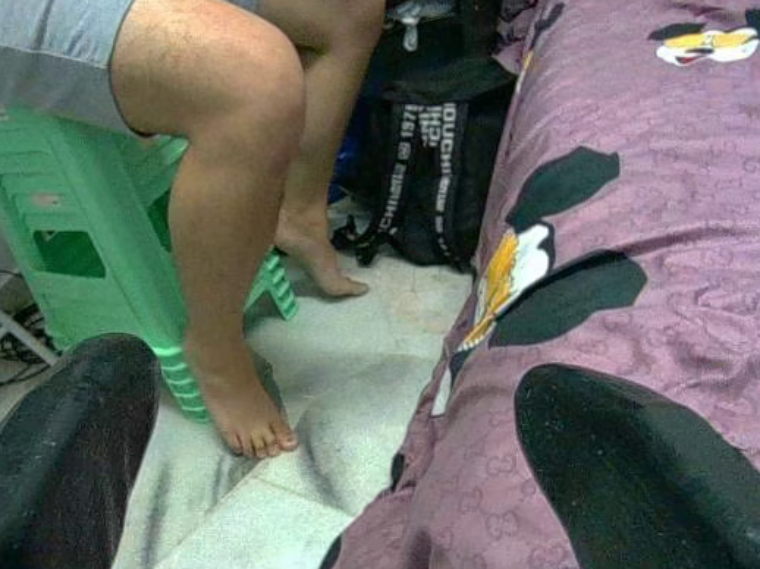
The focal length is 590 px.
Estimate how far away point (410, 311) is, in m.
1.035
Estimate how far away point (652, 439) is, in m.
0.069
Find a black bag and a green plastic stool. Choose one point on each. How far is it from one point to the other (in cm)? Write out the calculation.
Black bag: at (421, 181), depth ~ 106.9 cm
Green plastic stool: at (75, 191), depth ~ 76.9 cm
Offset across the image ~ 52.0 cm
Depth offset = 106.9 - 76.9 = 30.0 cm
Straight-line distance = sqrt(offset across the image**2 + depth offset**2) = sqrt(52.0**2 + 30.0**2) = 60.0 cm
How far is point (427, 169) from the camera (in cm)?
105.7
